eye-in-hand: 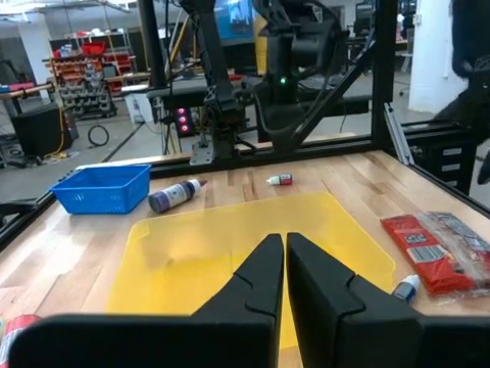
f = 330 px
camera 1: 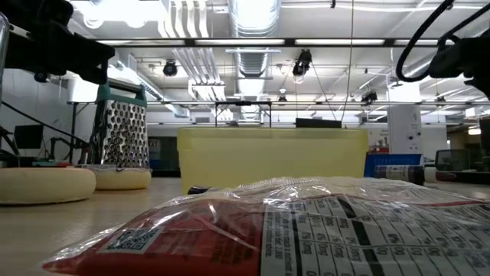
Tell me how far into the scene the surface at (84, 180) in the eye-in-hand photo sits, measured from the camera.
Roughly 26.2 inches.
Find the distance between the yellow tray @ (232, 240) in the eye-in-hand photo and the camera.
Estimated at 18.7 inches.
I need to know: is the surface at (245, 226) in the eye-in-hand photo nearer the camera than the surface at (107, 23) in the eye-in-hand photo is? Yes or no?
yes
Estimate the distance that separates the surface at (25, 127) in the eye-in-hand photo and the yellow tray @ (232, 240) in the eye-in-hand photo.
148.4 inches
